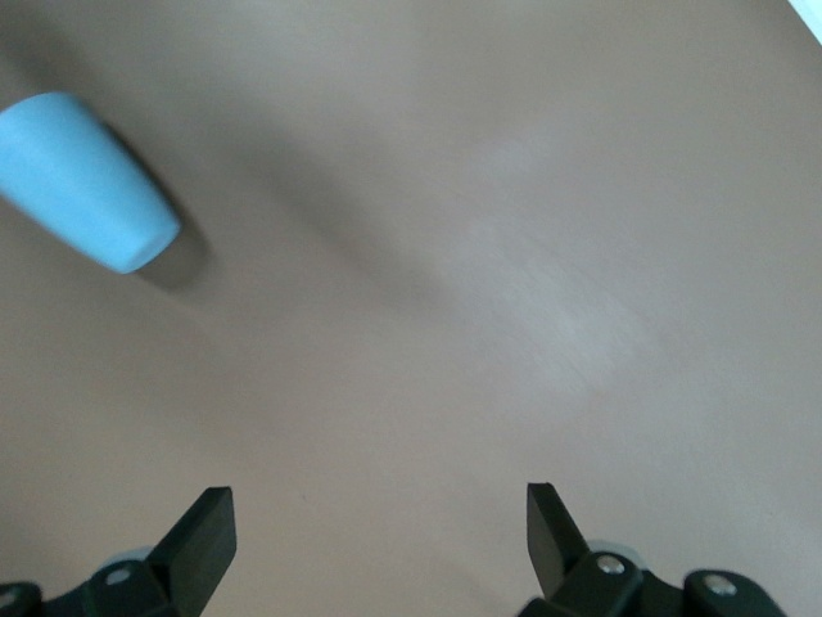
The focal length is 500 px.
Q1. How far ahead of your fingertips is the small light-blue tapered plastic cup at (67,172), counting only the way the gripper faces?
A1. 6.5 in

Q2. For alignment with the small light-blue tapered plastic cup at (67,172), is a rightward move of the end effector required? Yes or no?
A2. no

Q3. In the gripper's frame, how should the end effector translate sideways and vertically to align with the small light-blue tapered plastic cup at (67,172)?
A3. 8.2 in left; 5.1 in up

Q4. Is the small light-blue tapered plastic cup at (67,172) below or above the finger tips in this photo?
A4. above

